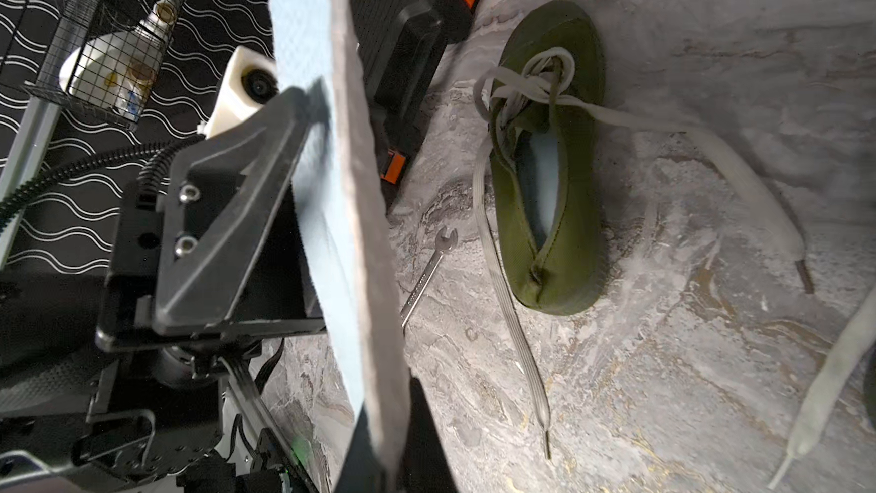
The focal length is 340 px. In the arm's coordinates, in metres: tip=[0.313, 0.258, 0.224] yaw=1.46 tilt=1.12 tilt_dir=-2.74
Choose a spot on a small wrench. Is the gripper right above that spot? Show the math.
Small wrench: at (429, 272)
Going straight down, the gripper lands at: (621, 388)
Offset right in the image ≈ -0.164 m
Offset up in the image ≈ 0.105 m
Image right, in the arm's axes = (cos(yaw), sin(yaw)) = (cos(1.46), sin(1.46)) = (0.111, 0.994)
Image up, in the arm's axes = (-sin(yaw), cos(yaw)) = (-0.994, 0.111)
Move = offset right × image right + offset up × image up = -0.164 × (0.111, 0.994) + 0.105 × (-0.994, 0.111) = (-0.123, -0.151) m
Target = tip + move = (0.313, 0.258) + (-0.123, -0.151) = (0.190, 0.107) m
Distance to move = √((-0.123)² + (-0.151)²) = 0.195 m
Lined up (within 0.02 m)? 0.195 ≥ 0.02, so no
